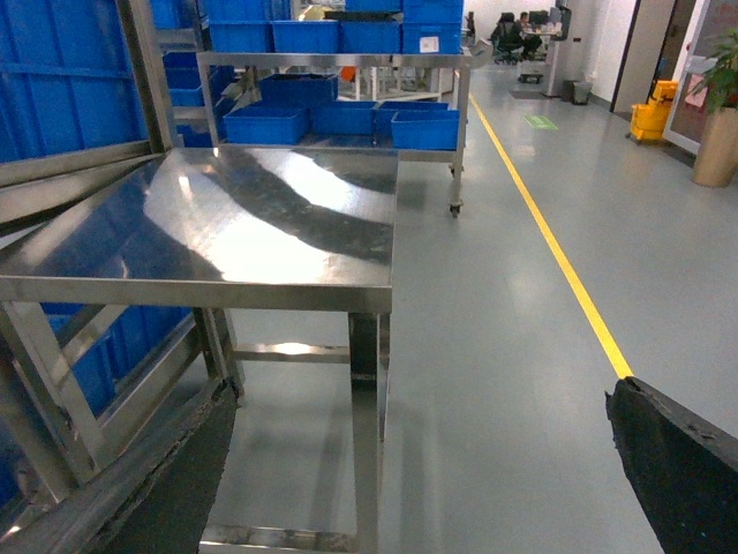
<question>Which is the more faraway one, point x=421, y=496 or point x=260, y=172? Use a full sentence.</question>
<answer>Looking at point x=421, y=496 and point x=260, y=172, the one further back is point x=421, y=496.</answer>
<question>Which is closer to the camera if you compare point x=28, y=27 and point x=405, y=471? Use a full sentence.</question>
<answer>Of point x=28, y=27 and point x=405, y=471, nearest the camera position is point x=28, y=27.</answer>
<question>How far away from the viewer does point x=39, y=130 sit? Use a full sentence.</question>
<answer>Seen from the camera, point x=39, y=130 lies at a depth of 33 inches.</answer>
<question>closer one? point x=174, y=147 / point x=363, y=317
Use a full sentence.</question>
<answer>Of point x=174, y=147 and point x=363, y=317, the camera is closer to point x=363, y=317.</answer>
